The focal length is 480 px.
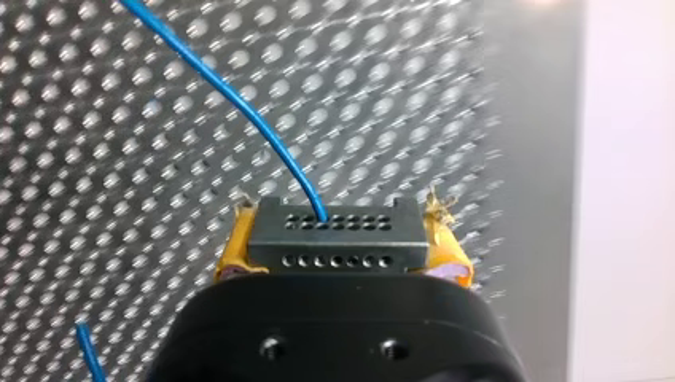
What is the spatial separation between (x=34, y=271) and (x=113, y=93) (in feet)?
0.503

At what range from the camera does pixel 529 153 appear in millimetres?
291

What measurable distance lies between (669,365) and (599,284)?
94 mm

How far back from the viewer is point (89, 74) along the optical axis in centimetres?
28.9

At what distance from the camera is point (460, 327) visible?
0.076 meters

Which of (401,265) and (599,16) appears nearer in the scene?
(401,265)

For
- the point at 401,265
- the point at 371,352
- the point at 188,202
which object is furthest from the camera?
the point at 188,202

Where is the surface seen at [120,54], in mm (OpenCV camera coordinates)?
(-127, -84, 283)

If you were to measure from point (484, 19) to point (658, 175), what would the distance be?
146 mm

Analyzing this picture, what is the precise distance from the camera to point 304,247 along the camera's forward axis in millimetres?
116

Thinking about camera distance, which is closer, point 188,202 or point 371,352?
point 371,352

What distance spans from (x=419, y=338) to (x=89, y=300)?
34.4 centimetres

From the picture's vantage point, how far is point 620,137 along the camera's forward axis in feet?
0.936

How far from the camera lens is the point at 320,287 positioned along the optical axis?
0.277 feet

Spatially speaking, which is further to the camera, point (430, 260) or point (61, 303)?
point (61, 303)

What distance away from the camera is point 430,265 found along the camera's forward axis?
11.7 centimetres

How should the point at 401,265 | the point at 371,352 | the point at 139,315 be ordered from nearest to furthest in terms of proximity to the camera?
the point at 371,352 → the point at 401,265 → the point at 139,315

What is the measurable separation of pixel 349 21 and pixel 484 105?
3.65 inches

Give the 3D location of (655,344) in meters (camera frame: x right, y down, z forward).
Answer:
(0.228, 0.106, 0.340)

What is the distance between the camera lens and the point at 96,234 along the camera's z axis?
33.1 centimetres

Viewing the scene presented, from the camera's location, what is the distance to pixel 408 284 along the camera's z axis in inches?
3.34

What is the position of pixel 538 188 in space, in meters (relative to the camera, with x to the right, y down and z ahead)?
(0.127, -0.005, 0.299)

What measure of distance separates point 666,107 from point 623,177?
46 millimetres
